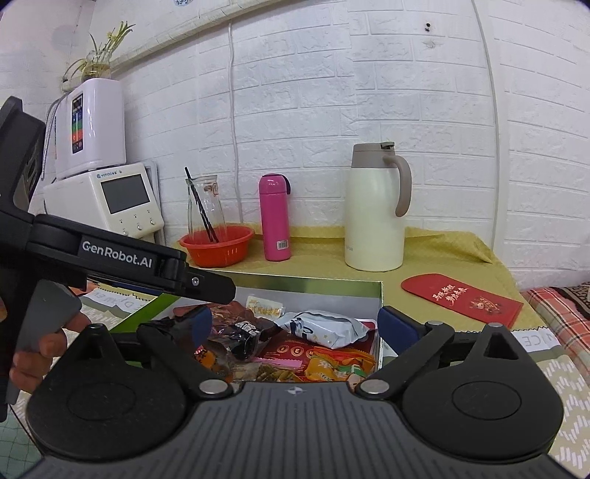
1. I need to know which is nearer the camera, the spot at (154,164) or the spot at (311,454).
The spot at (311,454).
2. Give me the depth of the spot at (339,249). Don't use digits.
Six hundred fifty-three millimetres.
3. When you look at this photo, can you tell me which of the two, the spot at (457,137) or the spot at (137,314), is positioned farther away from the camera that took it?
The spot at (457,137).
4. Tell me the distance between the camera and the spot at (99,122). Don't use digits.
Five hundred eighty-two millimetres.
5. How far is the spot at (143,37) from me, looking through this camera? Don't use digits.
Six hundred forty-four millimetres.
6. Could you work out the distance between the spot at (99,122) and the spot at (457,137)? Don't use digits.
Nine hundred thirty-nine millimetres.
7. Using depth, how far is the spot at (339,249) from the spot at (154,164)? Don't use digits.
Six hundred eighteen millimetres.
